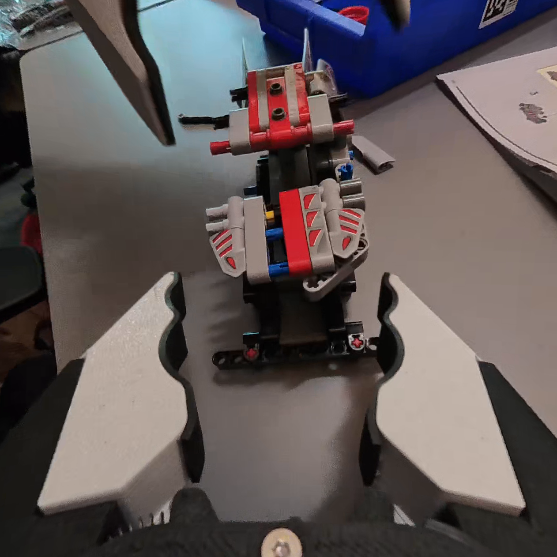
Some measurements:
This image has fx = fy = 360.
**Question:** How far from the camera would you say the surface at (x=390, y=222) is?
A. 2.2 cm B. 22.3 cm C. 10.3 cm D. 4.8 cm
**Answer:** B.

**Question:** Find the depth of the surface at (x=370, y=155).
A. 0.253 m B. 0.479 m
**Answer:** A.

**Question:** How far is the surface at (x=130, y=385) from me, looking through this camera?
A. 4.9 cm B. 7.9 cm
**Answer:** B.

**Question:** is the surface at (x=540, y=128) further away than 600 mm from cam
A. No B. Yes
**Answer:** A.

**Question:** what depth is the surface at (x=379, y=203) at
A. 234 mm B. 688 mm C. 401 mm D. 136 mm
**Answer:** A.

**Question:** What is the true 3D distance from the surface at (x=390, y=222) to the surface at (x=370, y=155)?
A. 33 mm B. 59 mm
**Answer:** B.

